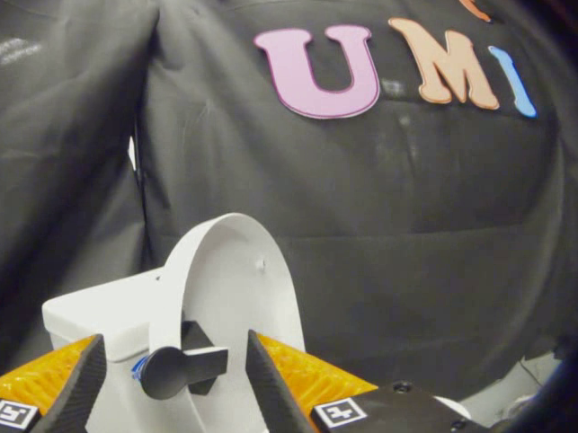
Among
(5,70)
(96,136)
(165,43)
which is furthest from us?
(165,43)

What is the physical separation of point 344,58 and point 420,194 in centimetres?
41.6

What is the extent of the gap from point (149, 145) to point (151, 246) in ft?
0.945

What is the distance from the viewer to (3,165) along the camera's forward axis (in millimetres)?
262

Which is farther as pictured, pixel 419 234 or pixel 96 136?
pixel 419 234

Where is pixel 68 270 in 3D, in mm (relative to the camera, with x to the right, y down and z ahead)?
(-371, 111, 395)

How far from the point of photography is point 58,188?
1.232 feet

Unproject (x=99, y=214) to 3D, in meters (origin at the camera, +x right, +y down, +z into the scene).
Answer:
(-0.365, -0.007, 0.488)

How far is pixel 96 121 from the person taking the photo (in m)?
0.458

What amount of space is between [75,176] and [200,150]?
0.310 m

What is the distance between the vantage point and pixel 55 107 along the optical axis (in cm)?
35.3

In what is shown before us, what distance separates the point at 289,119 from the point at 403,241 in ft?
1.387

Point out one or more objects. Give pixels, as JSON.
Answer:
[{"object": "white toilet", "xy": [141, 429]}, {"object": "pale floor", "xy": [501, 402]}]

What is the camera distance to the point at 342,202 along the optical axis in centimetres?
68.3

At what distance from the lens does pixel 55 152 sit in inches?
14.20

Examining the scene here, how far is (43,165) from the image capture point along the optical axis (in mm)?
338

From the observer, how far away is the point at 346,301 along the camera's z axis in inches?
27.21
